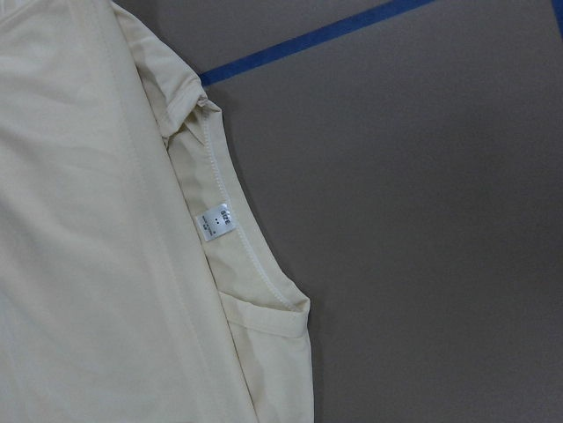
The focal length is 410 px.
Quick one: depth of the spot at (417, 118)?
A) 113 millimeters B) 174 millimeters C) 74 millimeters D) 268 millimeters
=> D
How far away from the viewer does the spot at (515, 305) sit?
A) 258 millimeters B) 158 millimeters
=> A
Check whether the distance from the camera to the spot at (317, 76) exceeds 100 millimeters.
A) Yes B) No
=> A
depth of the spot at (413, 69)
A) 267 millimeters B) 396 millimeters C) 872 millimeters D) 588 millimeters
=> A
How far would I have to move to get from the spot at (348, 177) to the spot at (481, 33) in a straight line?
A) 225 millimeters B) 122 millimeters
=> B
What is the distance between the camera and the spot at (348, 177)?
A) 89 millimeters B) 279 millimeters C) 493 millimeters D) 157 millimeters
=> B
